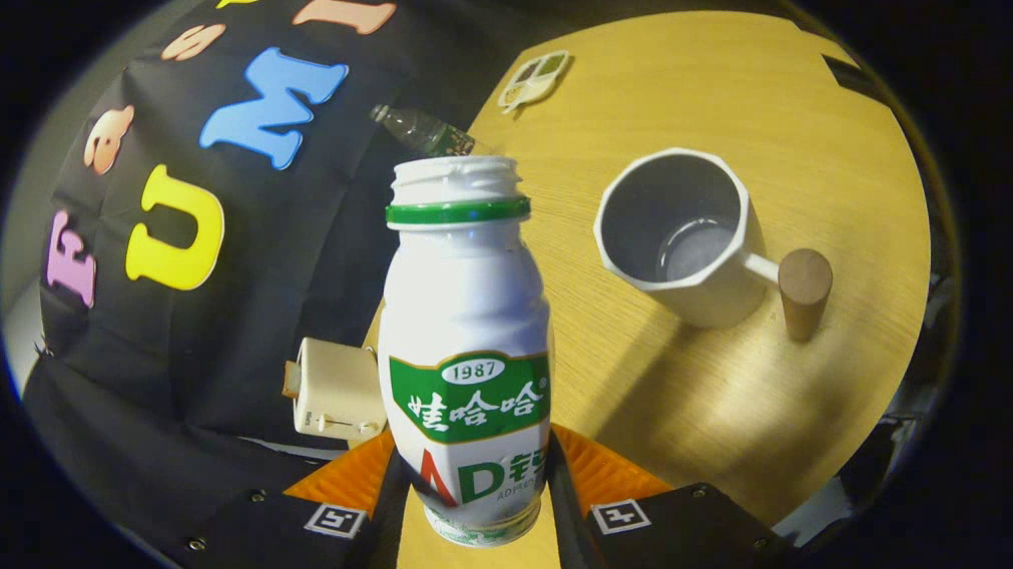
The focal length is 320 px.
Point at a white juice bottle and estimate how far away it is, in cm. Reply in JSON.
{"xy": [465, 349], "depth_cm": 8.0}
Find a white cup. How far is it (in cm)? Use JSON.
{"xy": [681, 233], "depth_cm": 18.5}
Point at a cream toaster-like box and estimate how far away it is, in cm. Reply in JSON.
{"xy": [333, 389], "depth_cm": 43.6}
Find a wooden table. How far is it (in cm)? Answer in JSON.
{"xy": [733, 409], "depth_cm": 15.1}
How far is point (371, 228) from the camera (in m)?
0.744
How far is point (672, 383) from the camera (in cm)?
19.5
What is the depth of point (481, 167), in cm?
7.7
